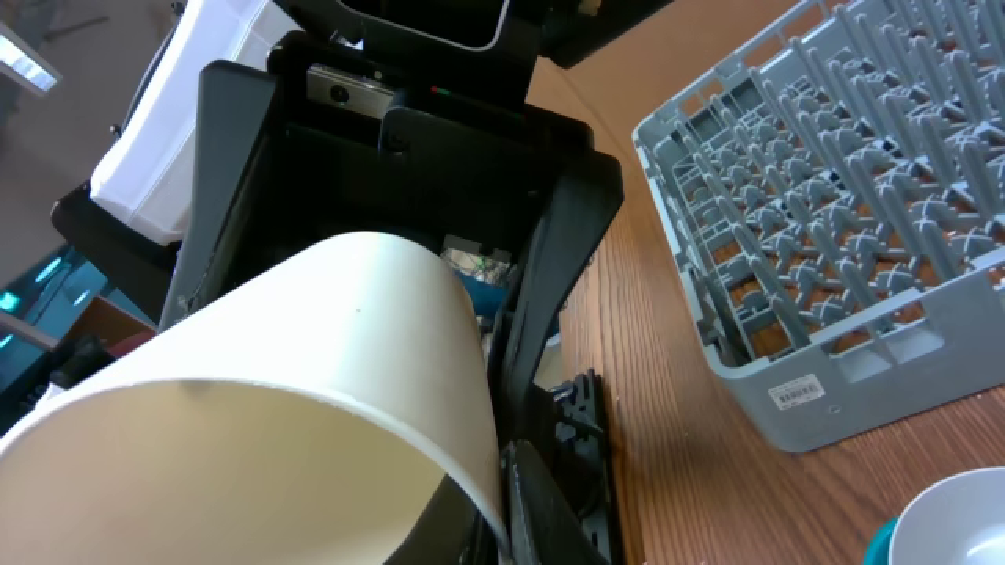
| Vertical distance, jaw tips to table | 346 mm |
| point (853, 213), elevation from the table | 24 mm |
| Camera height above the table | 406 mm |
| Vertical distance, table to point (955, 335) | 62 mm |
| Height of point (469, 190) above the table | 365 mm |
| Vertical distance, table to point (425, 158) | 381 mm |
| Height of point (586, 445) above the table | 29 mm |
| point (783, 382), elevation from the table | 83 mm |
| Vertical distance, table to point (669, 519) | 0 mm |
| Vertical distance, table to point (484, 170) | 367 mm |
